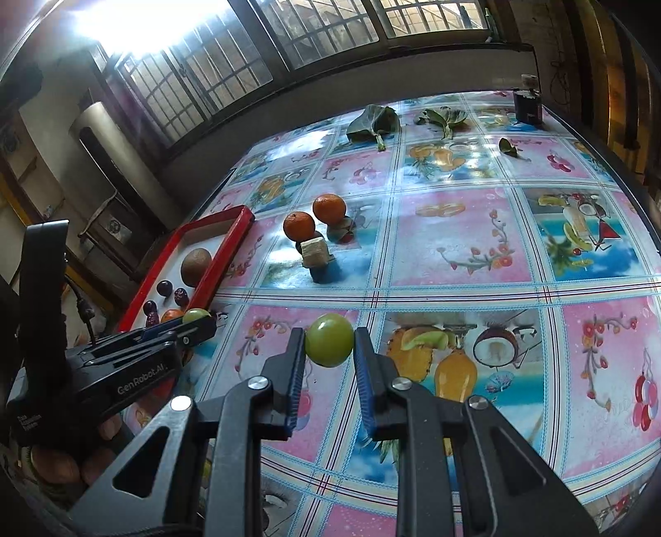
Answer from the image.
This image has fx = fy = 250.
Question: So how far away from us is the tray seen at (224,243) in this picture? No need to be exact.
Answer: 312 mm.

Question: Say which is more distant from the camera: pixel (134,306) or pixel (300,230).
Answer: Pixel (134,306).

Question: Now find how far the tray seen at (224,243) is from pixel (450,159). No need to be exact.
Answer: 323 mm.

